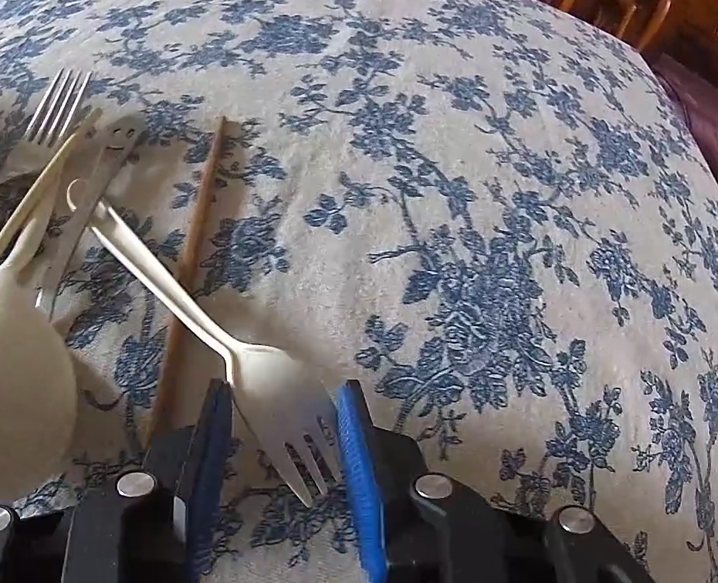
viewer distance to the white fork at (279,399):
12.5 centimeters.
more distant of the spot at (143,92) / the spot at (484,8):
The spot at (484,8).
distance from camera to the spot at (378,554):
7.0 centimeters.
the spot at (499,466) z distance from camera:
14.4 centimeters.
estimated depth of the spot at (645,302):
20.4 centimeters.
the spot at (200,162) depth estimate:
18.9 centimeters.
